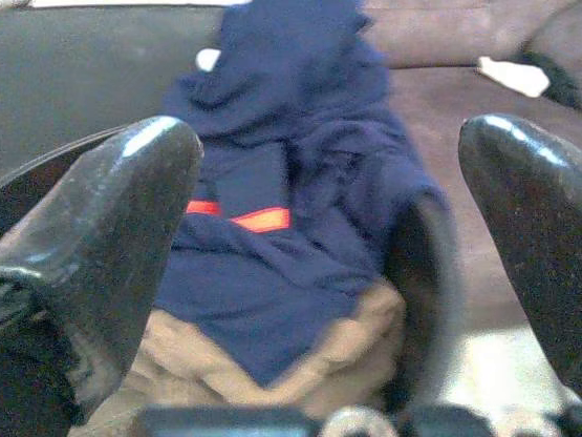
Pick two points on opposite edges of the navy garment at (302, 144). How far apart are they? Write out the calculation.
Physical span ≈ 23.7 cm
Edges: (164, 309), (379, 54)
Span in pixels = √((379 − 164)² + (309 − 54)²) = 334 px
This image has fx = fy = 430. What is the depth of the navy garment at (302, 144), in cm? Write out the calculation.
Depth = focal length × physical span ÷ span in pixels = 430 × 23.7 ÷ 334 = 30.5 cm
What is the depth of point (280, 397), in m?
0.221
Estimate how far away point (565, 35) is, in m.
0.937
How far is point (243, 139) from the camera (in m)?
0.328
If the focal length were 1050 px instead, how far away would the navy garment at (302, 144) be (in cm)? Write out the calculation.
Depth = focal length × physical span ÷ span in pixels = 1050 × 23.7 ÷ 334 = 74.5 cm
